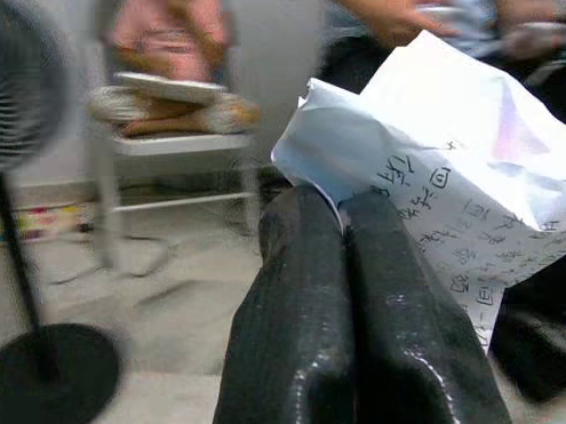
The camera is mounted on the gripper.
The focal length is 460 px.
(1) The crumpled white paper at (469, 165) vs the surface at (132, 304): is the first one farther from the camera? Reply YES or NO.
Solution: NO
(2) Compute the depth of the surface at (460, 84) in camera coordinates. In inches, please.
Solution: 4.2 inches
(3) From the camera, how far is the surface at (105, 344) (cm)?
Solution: 104.2 centimeters
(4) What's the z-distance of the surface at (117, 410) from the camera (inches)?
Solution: 37.0 inches
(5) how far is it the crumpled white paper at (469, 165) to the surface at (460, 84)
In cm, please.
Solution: 2.5 centimeters
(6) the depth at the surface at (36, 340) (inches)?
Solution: 35.9 inches
